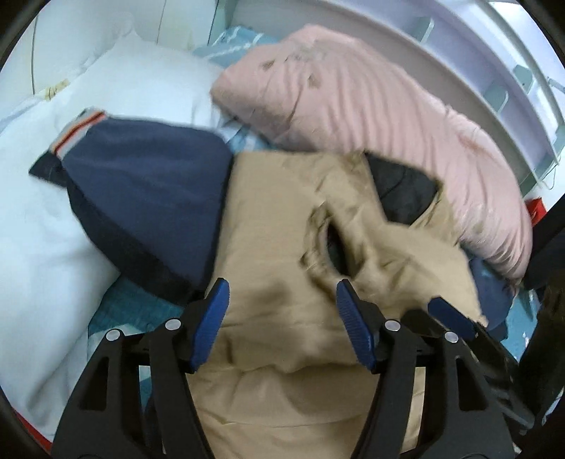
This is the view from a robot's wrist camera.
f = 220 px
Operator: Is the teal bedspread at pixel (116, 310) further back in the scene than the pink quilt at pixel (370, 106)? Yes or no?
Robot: No.
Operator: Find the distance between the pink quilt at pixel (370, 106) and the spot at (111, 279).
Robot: Approximately 40.5cm.
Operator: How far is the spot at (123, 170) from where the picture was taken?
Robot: Approximately 15.8cm.
